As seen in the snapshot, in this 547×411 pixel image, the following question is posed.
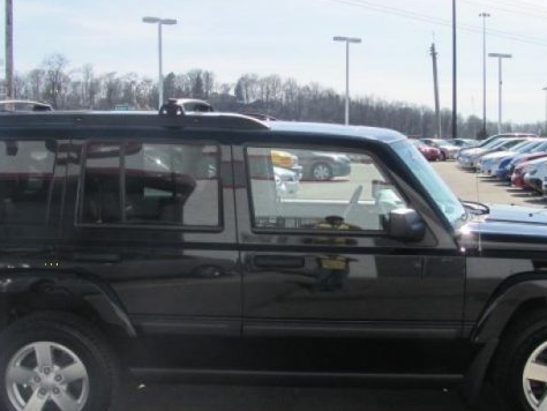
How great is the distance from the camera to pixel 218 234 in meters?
4.63

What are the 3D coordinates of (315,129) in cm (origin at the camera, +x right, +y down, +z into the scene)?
(25, -45, 486)

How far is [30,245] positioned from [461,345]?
8.20ft

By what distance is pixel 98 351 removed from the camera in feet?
15.2

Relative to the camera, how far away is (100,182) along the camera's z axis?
4753 mm

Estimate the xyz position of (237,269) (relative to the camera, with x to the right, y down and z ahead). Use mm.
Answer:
(-204, 359, 4610)

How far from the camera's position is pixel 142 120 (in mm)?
4803

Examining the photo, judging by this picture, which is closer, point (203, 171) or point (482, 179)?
point (203, 171)

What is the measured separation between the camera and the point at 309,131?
4796 mm

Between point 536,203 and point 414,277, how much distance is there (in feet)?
54.8

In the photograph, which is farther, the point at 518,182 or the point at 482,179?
the point at 482,179

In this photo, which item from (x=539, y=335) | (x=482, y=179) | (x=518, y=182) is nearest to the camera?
(x=539, y=335)

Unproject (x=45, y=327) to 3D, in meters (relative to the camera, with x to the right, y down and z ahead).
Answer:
(-1.29, 0.69, 4.64)

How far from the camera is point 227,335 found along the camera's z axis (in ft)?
15.3

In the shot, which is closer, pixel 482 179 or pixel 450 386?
pixel 450 386

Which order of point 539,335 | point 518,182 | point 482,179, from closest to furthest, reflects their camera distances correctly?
point 539,335, point 518,182, point 482,179

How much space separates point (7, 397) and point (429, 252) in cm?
252

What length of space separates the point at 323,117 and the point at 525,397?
15.5 metres

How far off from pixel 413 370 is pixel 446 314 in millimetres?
371

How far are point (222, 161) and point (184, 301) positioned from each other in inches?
32.5

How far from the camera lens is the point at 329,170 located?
4.70 metres

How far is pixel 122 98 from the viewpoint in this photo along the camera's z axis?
1476 centimetres

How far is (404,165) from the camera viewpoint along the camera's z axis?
4709mm
